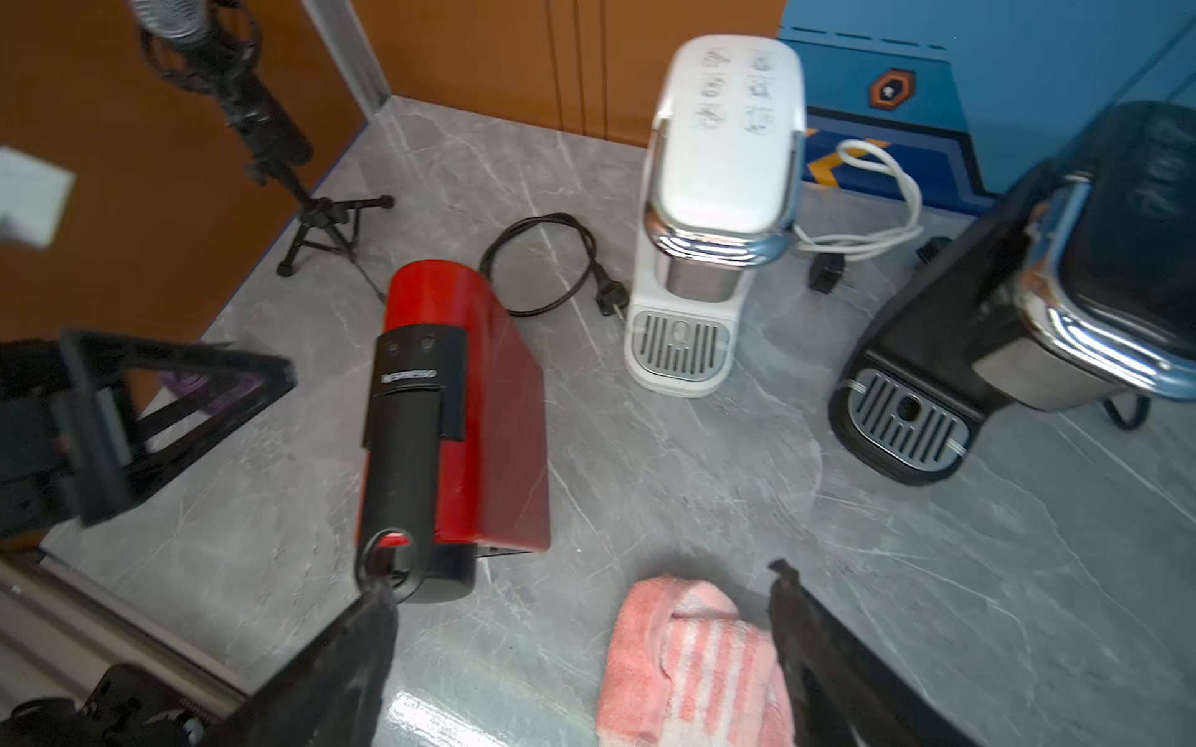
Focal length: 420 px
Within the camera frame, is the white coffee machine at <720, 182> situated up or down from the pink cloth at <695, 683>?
up
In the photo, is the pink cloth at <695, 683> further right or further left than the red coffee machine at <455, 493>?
right
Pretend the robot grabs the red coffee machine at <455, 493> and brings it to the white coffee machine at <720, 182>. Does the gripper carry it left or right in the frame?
right
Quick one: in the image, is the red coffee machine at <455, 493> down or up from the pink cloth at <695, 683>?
up
